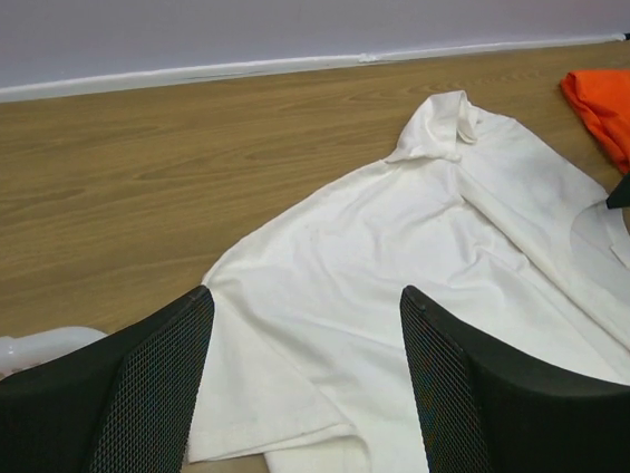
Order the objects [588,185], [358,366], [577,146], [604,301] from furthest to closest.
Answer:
[577,146], [588,185], [604,301], [358,366]

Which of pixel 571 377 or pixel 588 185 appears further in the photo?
pixel 588 185

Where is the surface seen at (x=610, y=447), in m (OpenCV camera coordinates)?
(0.031, 0.022, 0.045)

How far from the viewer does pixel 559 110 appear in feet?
2.089

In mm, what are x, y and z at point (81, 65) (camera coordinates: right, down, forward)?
(-287, -211, 539)

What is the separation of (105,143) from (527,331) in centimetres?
49.8

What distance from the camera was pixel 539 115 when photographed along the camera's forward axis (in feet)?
2.052

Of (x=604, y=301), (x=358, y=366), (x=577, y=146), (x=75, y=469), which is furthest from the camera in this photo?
(x=577, y=146)

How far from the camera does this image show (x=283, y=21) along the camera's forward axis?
22.67 inches

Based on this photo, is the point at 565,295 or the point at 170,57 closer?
the point at 565,295

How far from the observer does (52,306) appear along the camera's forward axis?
38.8cm

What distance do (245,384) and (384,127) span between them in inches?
14.35

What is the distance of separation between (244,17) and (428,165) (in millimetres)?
298

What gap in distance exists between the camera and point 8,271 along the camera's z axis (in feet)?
1.312

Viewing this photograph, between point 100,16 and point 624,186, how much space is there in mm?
620

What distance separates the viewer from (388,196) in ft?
1.640

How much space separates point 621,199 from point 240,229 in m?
0.425

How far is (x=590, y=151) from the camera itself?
23.50 inches

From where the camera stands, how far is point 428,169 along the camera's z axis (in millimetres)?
531

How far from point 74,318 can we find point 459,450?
15.16 inches

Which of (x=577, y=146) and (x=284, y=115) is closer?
(x=284, y=115)

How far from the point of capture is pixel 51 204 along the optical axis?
444 millimetres

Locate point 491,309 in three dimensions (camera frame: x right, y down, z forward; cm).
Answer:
(18.0, 7.5, 44.0)
